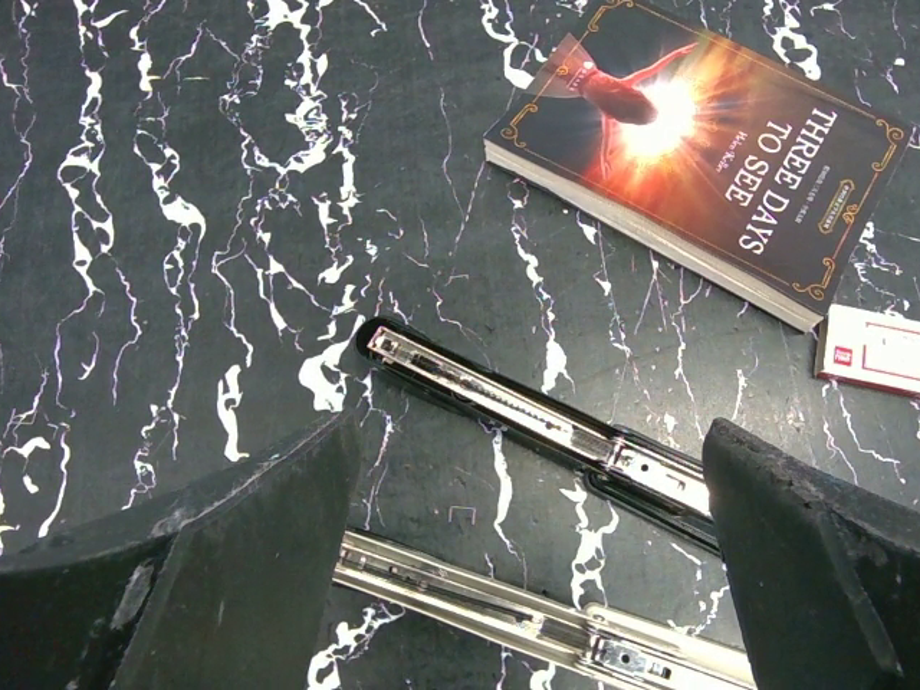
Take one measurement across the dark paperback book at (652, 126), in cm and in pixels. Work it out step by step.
True size ≈ 20.6 cm
Endpoints: (540, 70), (860, 231)
Apparent size = √((860 - 540)² + (231 - 70)²) = 358 px
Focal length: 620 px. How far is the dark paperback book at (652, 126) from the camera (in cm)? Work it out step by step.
Depth = focal length · true size / apparent size = 620 · 20.6 / 358 = 35.7 cm
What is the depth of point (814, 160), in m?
0.355
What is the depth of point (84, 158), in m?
0.379
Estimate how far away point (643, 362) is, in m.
0.336
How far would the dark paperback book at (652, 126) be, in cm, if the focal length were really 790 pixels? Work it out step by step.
Depth = focal length · true size / apparent size = 790 · 20.6 / 358 = 45.5 cm
